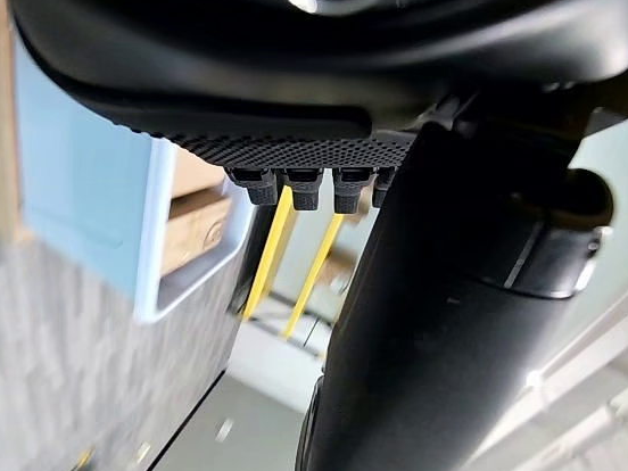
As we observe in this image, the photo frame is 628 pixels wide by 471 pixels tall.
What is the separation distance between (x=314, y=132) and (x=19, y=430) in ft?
5.350

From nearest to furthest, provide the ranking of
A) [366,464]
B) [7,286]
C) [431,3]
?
[431,3] < [366,464] < [7,286]

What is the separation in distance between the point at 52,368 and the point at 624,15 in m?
1.549

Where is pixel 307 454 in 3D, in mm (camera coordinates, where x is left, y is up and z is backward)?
(2, -54, -85)

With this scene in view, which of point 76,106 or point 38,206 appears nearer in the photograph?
point 76,106

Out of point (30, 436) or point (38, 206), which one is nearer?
point (38, 206)

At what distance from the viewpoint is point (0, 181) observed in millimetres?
631

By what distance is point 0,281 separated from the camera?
87.4 cm

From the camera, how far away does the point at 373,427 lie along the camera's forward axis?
67 millimetres

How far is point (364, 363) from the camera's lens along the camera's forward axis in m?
0.064

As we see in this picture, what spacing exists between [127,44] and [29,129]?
70.5 centimetres

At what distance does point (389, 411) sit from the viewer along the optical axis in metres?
0.064

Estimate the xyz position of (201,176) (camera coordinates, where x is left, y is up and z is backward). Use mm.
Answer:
(238, 123, -741)

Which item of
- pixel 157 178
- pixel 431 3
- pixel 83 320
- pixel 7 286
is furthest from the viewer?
pixel 83 320

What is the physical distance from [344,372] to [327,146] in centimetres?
5.1

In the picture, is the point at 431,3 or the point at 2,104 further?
the point at 2,104

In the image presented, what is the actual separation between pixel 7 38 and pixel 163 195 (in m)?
0.322

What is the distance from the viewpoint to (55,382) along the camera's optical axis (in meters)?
1.236

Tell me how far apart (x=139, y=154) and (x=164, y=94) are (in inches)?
20.48

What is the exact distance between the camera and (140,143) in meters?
0.506

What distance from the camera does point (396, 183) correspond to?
0.198ft

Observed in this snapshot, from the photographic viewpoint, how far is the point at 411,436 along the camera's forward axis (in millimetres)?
65

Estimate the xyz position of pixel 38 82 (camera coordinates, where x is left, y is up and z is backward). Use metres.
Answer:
(0.417, 0.232, -0.539)
